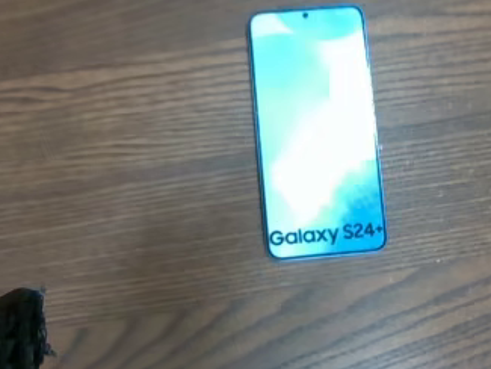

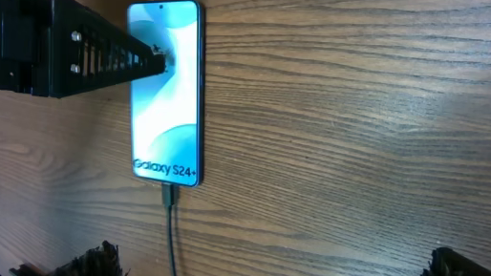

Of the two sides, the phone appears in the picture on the left.
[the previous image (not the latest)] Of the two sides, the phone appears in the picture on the right.
